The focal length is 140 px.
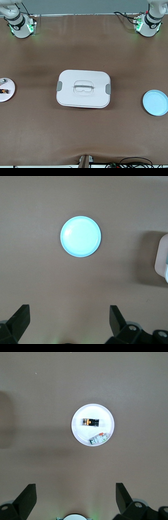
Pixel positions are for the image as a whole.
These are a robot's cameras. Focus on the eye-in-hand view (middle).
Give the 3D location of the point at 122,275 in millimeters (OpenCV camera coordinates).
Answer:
(187, 77, 665)

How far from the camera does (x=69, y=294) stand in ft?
2.218

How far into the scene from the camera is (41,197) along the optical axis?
2.021 feet

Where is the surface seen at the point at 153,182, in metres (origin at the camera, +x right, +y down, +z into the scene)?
(0.305, -0.341, 0.612)

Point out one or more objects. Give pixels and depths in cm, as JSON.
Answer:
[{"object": "light blue plate", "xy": [80, 236], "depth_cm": 63.5}]

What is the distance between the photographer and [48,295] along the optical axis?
2.218ft

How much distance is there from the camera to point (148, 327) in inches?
27.55

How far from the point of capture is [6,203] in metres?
0.618

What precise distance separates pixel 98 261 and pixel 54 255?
21.3 centimetres

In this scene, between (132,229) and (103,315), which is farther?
(103,315)

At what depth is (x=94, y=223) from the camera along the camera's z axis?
2.027 feet

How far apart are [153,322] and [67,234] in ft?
2.024

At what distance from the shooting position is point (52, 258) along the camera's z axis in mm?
653

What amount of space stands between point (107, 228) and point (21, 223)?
406 mm

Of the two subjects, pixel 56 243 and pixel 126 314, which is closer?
pixel 56 243

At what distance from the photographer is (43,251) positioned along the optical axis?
64.8cm

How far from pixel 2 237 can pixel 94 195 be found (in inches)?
18.81

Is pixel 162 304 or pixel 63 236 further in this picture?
pixel 162 304
